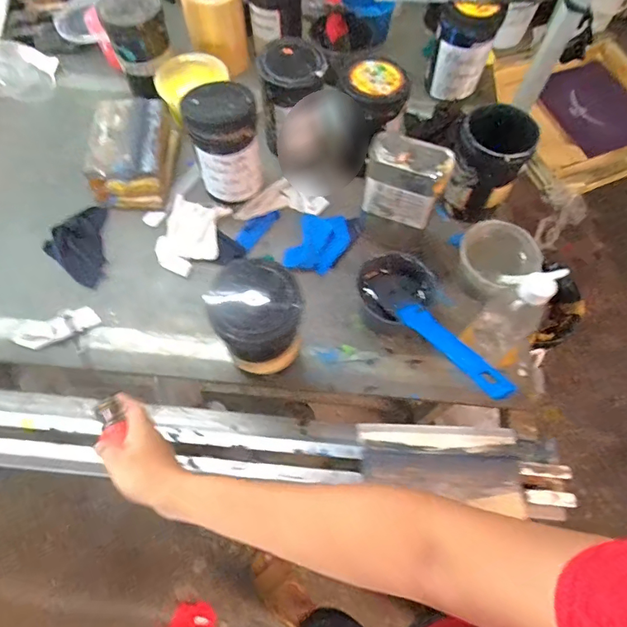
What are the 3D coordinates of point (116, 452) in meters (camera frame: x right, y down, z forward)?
(-0.202, 0.143, 0.448)

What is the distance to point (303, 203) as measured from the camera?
73.5 cm

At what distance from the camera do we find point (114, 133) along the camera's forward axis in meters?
0.717

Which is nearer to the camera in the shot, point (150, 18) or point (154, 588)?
point (150, 18)

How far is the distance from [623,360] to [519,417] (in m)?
0.743

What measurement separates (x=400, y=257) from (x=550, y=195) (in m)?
0.450

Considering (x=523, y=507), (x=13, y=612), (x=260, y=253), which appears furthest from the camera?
(x=13, y=612)

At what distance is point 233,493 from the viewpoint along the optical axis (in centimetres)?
39.2

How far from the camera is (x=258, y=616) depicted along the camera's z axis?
1.117 metres

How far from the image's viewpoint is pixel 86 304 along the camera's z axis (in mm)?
666

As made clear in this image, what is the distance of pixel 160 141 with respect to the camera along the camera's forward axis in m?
0.734

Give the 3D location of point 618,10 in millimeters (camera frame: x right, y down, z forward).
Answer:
(1250, -1241, 1793)

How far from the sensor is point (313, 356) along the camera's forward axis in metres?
0.641

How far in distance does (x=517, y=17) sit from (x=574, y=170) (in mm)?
1321

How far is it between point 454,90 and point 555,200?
29.4cm

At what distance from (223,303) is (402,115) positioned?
0.538 m

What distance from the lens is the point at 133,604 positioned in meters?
1.178

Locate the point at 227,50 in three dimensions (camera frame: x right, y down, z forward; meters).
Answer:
(-0.161, -0.490, 0.815)

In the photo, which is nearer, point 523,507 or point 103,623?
point 523,507

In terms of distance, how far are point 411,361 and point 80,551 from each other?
112.4 centimetres

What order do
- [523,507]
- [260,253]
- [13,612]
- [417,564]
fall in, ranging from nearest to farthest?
[417,564] → [523,507] → [260,253] → [13,612]

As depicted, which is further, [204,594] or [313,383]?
[204,594]

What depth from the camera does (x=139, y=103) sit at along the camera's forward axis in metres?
0.754
